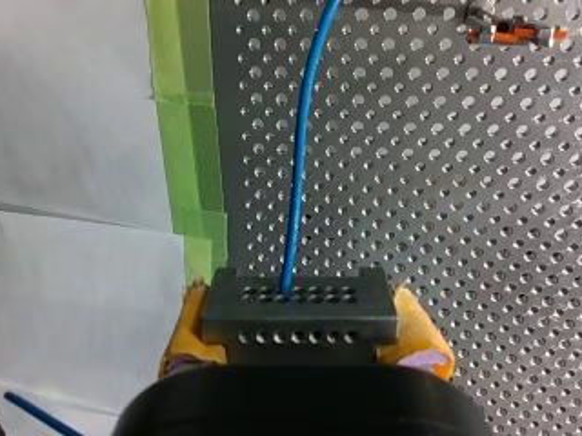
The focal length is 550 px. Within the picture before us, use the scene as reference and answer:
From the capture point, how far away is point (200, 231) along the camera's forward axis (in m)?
0.49

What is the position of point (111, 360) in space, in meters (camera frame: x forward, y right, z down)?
(0.584, -0.192, 0.153)

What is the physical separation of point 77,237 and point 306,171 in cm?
23.5

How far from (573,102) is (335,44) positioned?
174mm

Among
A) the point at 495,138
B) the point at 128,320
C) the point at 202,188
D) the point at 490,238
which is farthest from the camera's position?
the point at 128,320

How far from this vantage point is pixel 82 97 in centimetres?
46.3

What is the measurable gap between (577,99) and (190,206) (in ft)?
1.03

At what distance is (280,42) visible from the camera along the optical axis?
1.355 feet

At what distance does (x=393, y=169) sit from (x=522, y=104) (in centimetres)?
10.3

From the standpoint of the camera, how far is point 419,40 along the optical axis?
394 millimetres

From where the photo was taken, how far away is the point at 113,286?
0.54 meters

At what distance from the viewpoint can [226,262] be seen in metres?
0.50

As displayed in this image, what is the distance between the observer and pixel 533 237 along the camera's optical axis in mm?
435

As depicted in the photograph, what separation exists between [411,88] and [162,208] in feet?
0.77

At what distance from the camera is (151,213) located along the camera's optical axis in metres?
0.49

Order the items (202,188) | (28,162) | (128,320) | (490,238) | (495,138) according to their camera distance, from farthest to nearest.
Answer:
1. (128,320)
2. (28,162)
3. (202,188)
4. (490,238)
5. (495,138)

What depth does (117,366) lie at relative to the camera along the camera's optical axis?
23.01 inches

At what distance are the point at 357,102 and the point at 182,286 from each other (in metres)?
0.24

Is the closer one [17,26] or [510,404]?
[17,26]

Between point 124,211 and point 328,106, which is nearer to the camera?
point 328,106

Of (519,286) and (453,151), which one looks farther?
(519,286)

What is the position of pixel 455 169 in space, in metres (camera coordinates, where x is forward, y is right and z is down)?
(0.424, 0.127, -0.037)

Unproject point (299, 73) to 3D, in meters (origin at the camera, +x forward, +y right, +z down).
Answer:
(0.420, 0.006, -0.110)
